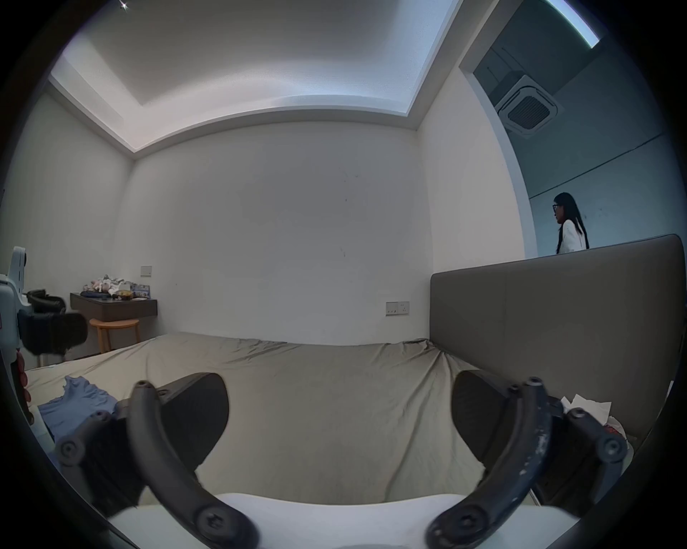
From the lens, the spot at (x=467, y=254) is about 1.02 m away.
The distance from the spot at (x=264, y=255) to the spot at (x=379, y=281) is 0.84 m.
Relative to the camera, the spot at (x=333, y=308) sits at a depth of 1.38 m.
